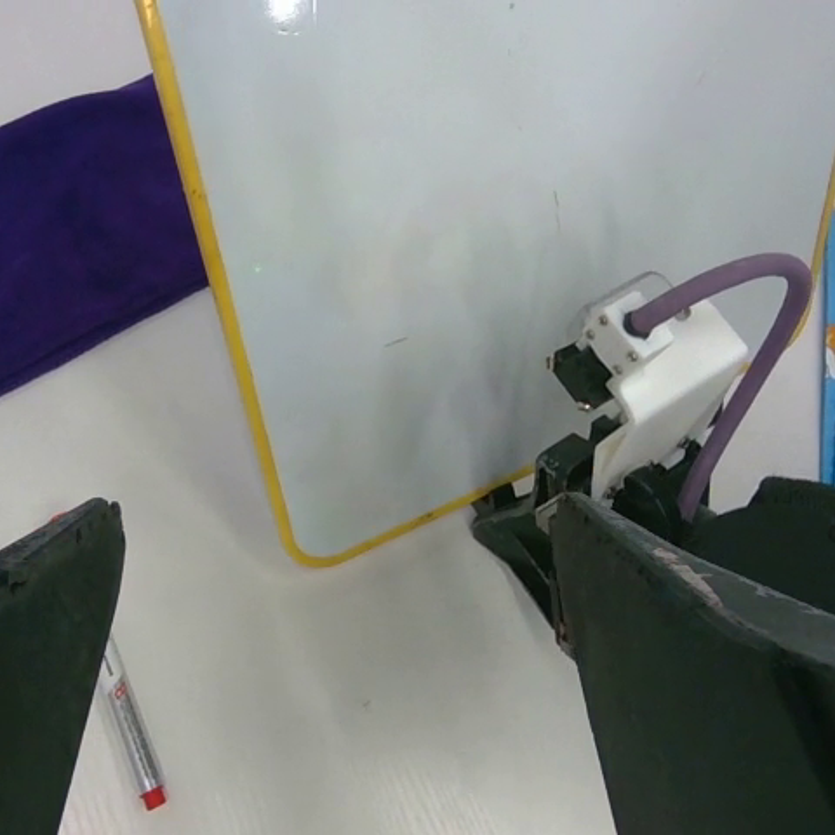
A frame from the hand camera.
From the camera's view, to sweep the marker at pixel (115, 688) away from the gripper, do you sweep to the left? yes
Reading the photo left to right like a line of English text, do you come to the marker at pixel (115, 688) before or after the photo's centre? before
